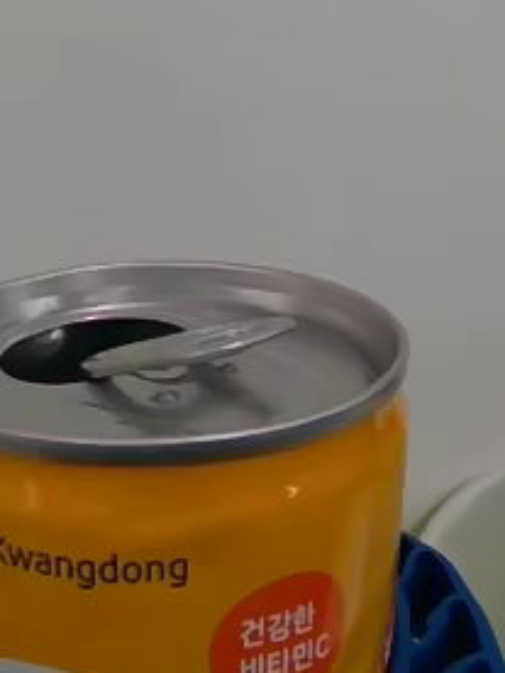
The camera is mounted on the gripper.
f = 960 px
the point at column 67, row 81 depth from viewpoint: 0.213m.
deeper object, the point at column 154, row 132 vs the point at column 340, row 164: The point at column 340, row 164.
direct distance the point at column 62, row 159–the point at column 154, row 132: 0.025m.
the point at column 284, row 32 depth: 0.241m.
